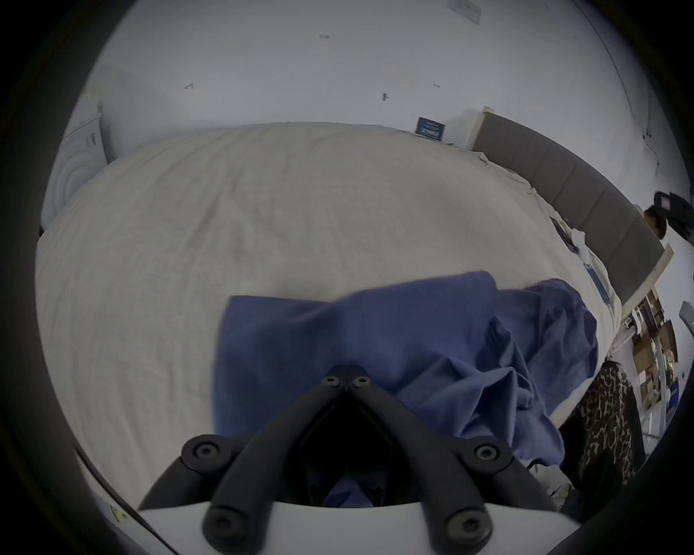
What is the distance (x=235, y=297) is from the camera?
0.483 feet

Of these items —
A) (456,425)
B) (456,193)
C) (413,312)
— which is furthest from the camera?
(456,193)

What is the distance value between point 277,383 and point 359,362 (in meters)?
0.05

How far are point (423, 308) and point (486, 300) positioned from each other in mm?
75

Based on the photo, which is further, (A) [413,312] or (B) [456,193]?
(B) [456,193]

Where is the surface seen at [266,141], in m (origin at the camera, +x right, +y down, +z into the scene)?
(-0.206, -0.348, 0.420)

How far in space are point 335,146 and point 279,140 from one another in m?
0.15

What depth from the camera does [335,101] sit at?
0.75 meters

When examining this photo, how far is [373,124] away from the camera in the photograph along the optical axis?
0.87 meters

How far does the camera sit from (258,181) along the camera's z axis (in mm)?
269

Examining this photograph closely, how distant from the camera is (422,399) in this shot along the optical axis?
0.11 m

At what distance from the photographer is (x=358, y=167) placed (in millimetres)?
351

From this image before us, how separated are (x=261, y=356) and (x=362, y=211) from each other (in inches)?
8.07

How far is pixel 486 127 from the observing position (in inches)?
30.07

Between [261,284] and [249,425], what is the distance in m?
0.11

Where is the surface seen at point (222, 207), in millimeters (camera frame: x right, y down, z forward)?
(-159, -89, 218)

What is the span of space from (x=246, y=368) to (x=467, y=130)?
1488 millimetres

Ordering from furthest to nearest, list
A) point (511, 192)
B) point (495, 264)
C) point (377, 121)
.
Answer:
1. point (377, 121)
2. point (511, 192)
3. point (495, 264)

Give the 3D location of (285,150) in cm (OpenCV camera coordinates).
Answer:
(-13.3, -27.3, 37.1)

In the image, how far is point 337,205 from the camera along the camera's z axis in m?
0.25

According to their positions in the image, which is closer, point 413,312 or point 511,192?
point 413,312

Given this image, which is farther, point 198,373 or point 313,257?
point 313,257

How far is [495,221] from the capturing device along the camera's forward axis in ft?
1.07
